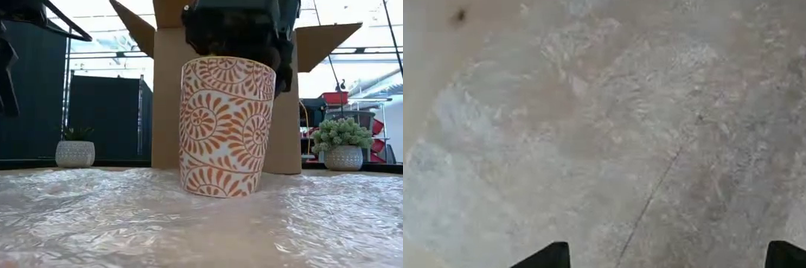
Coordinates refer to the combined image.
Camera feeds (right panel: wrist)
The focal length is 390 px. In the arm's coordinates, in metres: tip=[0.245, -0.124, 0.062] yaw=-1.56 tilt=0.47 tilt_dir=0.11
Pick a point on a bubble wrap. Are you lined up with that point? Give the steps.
Bubble wrap: pixel (729, 118)
Going straight down, the gripper lands at: (667, 250)
Offset right in the image ≈ 0.033 m
Offset up in the image ≈ 0.065 m
Image right, in the arm's axes = (cos(yaw), sin(yaw)) = (cos(-1.56), sin(-1.56)) = (0.011, -1.000)
Image up, in the arm's axes = (-sin(yaw), cos(yaw)) = (1.000, 0.011)
Move = offset right * image right + offset up * image up = 0.033 * (0.011, -1.000) + 0.065 * (1.000, 0.011) = (0.065, -0.032) m
Target = tip + move = (0.245, -0.124) + (0.065, -0.032) = (0.310, -0.156) m
Distance to move = sqrt(0.065^2 + (-0.032)^2) = 0.072 m
Lined up (within 0.02 m)? 0.072 >= 0.02, so no
